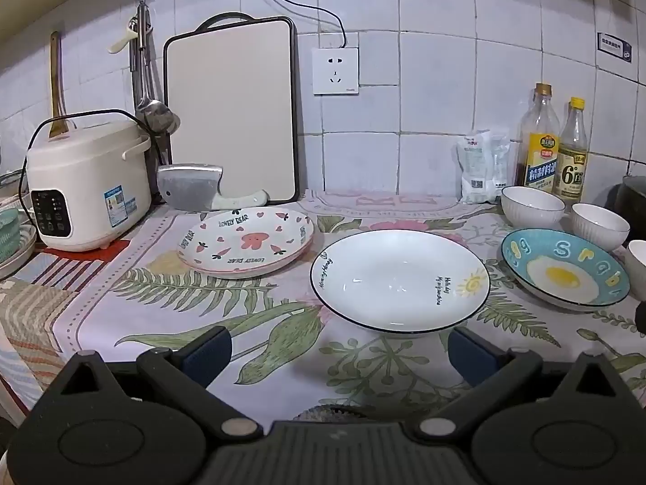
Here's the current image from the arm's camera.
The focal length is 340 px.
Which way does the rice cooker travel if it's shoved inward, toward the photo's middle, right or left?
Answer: right
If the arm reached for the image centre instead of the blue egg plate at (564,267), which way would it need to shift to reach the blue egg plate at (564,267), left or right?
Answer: right
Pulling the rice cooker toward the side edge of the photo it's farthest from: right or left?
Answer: right
